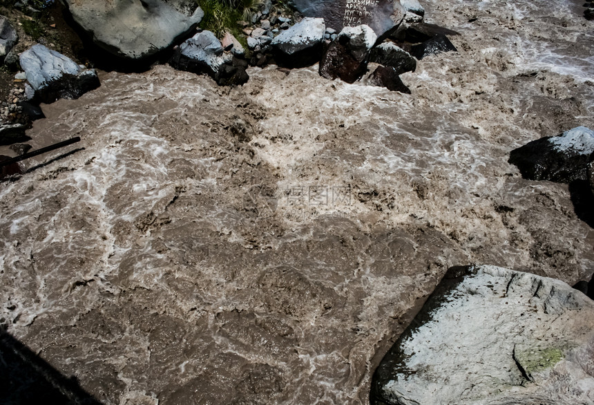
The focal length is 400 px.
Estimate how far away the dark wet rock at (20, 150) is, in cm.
704.7
